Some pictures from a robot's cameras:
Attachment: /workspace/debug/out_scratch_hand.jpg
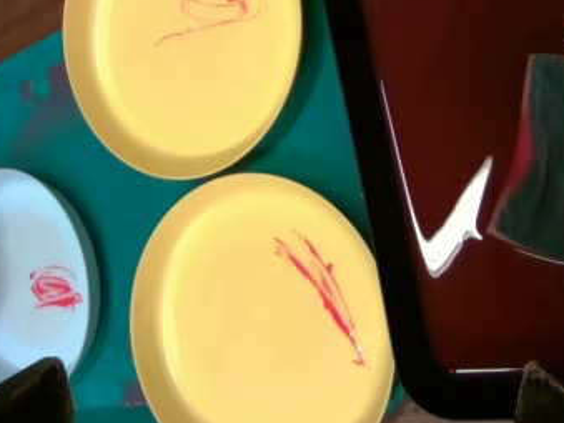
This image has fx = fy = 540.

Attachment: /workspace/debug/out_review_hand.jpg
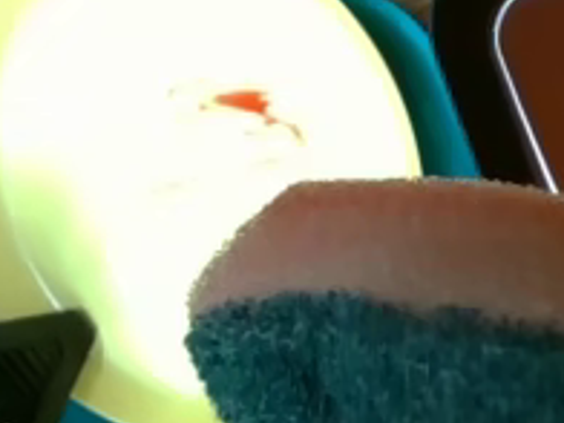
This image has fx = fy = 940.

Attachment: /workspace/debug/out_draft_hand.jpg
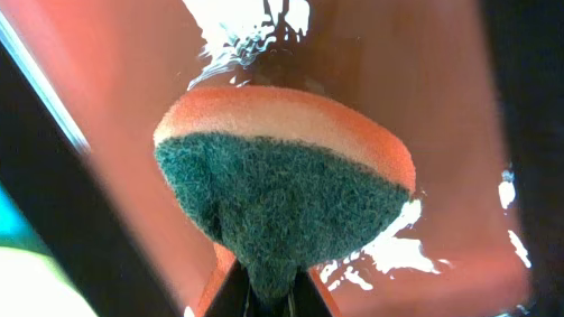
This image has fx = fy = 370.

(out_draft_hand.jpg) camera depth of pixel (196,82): 5.3 inches.
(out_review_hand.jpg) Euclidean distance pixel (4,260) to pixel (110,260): 1.6 inches.
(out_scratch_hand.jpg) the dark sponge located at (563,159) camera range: 9.4 inches.
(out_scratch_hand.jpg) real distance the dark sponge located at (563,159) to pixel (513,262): 2.5 inches.
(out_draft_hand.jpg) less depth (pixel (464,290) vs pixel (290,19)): Pixel (290,19).
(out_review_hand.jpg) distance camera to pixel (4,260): 15.0 inches.
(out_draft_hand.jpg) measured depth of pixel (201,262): 6.8 inches.
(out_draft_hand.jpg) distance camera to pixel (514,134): 5.4 inches.
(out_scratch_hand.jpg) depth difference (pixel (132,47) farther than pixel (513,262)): 3.8 inches.
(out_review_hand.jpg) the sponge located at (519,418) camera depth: 2.6 inches.
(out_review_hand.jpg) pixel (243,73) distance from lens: 13.3 inches.
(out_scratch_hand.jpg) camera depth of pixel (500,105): 10.8 inches.
